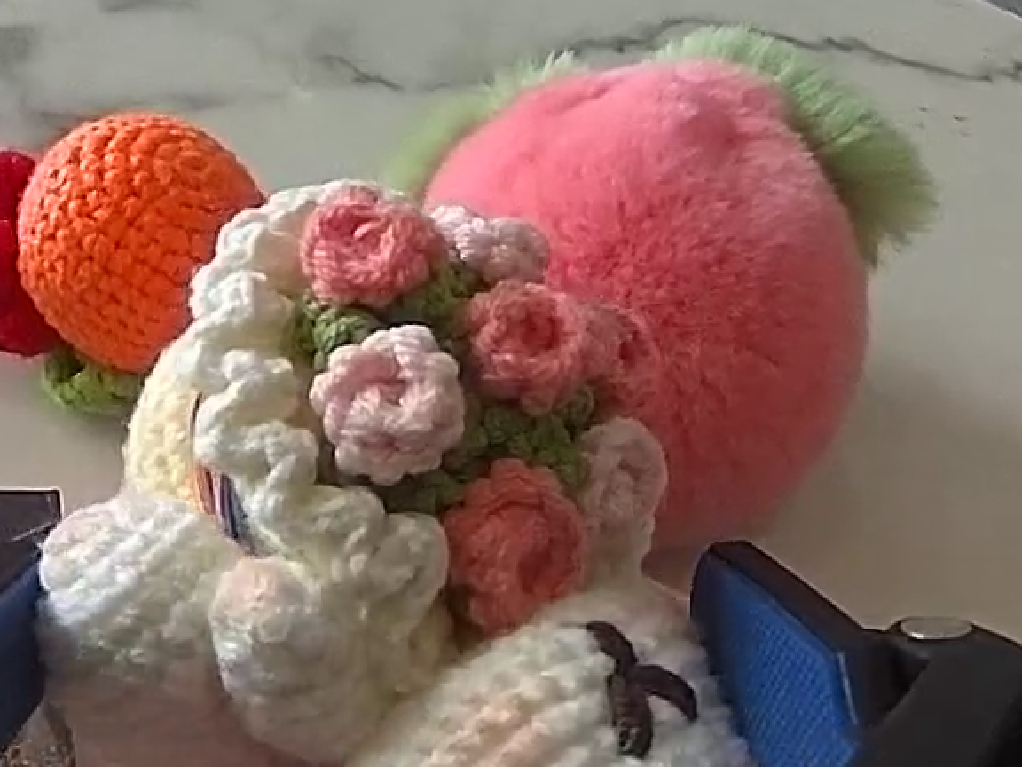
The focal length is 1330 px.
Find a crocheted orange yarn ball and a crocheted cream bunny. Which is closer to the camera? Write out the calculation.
Crocheted orange yarn ball: at (126, 199), depth ~ 20.3 cm
Crocheted cream bunny: at (382, 448), depth ~ 12.4 cm
Depths: 12.4 < 20.3
Closer: crocheted cream bunny
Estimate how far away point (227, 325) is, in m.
0.132
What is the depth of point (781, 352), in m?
0.197
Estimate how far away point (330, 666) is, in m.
0.120
